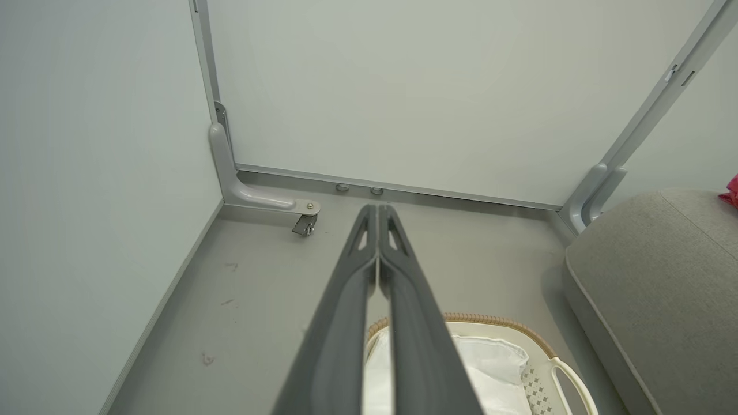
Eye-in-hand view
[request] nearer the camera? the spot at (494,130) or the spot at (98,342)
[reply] the spot at (98,342)
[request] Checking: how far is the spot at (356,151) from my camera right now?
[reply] 690 millimetres
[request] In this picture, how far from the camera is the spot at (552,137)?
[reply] 674 millimetres
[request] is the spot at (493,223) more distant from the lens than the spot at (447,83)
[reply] yep
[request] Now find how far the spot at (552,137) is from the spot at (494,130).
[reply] 151 millimetres
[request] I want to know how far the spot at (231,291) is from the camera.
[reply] 543 millimetres
